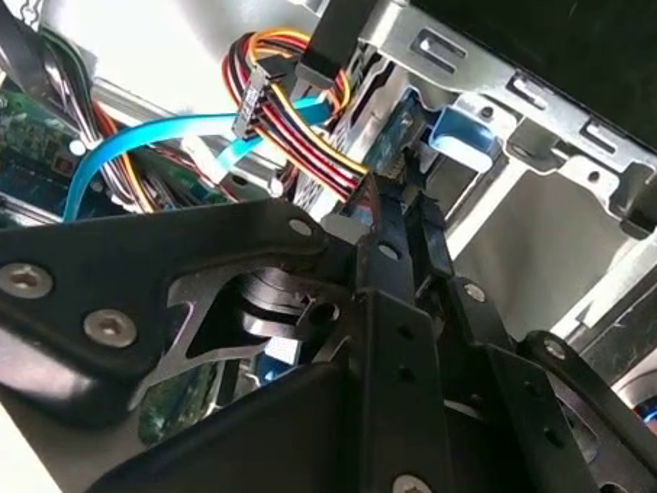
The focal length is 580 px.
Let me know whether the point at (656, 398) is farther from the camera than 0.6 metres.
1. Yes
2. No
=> 2. No
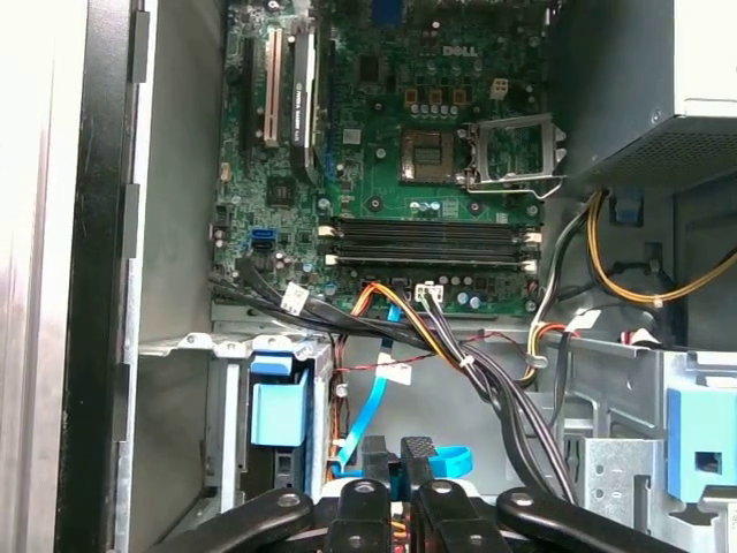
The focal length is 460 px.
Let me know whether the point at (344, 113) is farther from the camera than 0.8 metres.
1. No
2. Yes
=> 1. No
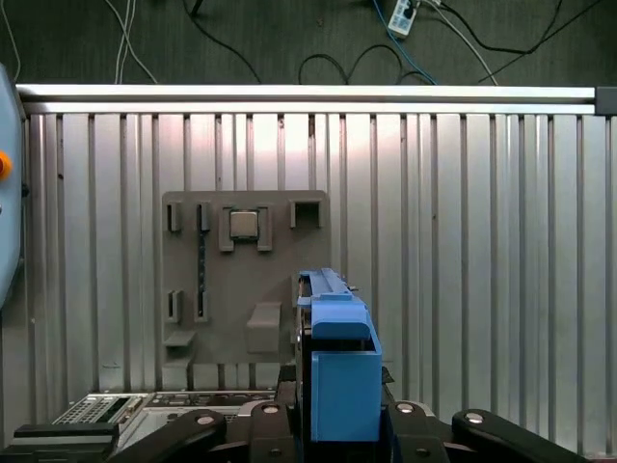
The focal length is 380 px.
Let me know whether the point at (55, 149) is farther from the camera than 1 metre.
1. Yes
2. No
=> 2. No
